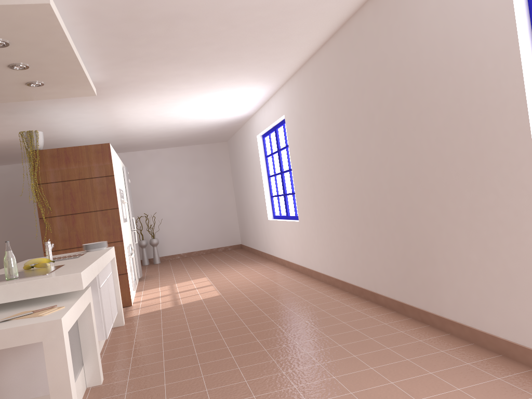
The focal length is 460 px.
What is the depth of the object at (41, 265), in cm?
335.2
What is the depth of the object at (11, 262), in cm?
277.9
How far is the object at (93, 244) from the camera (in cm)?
453.1
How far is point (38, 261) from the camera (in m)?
3.35
